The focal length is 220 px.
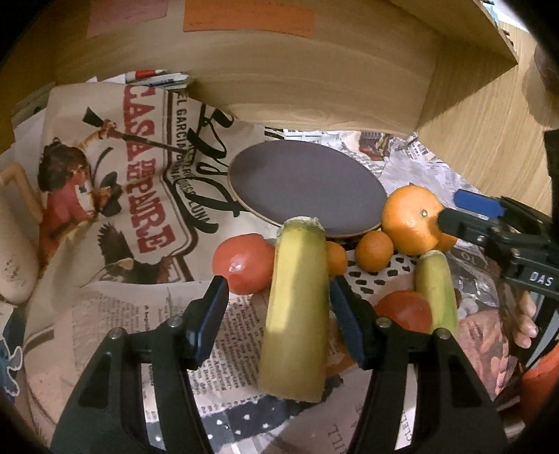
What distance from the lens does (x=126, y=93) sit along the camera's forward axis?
0.504 feet

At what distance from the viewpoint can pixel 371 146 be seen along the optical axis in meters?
0.422

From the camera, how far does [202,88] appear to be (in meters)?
0.280

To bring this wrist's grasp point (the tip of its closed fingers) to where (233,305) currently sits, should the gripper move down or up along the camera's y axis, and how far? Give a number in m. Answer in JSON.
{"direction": "down", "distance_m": 0.023}

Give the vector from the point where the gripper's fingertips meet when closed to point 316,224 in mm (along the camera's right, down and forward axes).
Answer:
(24, -35, 11)

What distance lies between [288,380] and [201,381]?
2.20 inches

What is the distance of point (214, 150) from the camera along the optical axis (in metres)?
0.296

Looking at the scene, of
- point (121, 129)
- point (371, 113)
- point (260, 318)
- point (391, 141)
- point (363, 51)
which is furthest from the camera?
point (391, 141)

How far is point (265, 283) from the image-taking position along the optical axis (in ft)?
0.452

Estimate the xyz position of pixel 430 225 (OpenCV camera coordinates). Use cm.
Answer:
(13.4, 0.0, 15.6)

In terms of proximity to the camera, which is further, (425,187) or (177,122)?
(425,187)

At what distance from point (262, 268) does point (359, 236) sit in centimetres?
10.8

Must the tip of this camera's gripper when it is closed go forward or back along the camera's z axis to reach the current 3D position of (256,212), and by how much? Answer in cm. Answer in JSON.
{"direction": "forward", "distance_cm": 6.0}

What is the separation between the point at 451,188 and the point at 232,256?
46.6 cm

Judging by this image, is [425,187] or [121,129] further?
[425,187]

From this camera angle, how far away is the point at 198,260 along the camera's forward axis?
17.2cm

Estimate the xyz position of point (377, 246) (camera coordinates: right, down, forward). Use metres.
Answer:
(0.082, 0.018, 0.165)

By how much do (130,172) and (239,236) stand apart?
0.176 meters

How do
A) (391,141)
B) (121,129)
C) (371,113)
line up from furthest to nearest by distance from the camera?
(391,141) → (371,113) → (121,129)

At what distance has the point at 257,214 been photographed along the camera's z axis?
0.191 meters

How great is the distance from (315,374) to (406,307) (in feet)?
0.224

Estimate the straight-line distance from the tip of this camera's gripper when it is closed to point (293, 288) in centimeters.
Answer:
2.1

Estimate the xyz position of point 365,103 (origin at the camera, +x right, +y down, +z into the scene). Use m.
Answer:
(0.175, -0.250, 0.364)

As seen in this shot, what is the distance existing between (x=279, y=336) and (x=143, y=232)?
0.166 metres

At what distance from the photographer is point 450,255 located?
0.668 feet

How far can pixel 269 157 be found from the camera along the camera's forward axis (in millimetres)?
288

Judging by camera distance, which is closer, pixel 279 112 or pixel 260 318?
pixel 260 318
